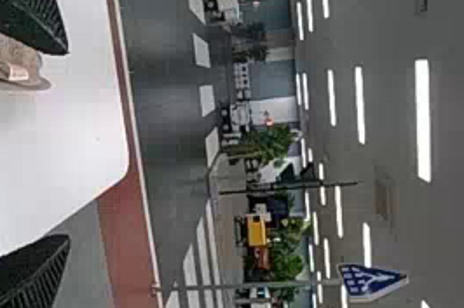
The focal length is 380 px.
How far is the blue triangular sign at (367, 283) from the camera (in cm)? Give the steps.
Physical span ≈ 45.0 cm
Edge pixels: (342, 283), (405, 283)
Span in the image = 405 - 342 = 63 px
Depth = focal length · physical span / span in the image = 380 · 45.0 / 63 = 271.4 cm
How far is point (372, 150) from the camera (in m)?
5.916
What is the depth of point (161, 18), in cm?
449.9
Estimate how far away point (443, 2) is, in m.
3.289
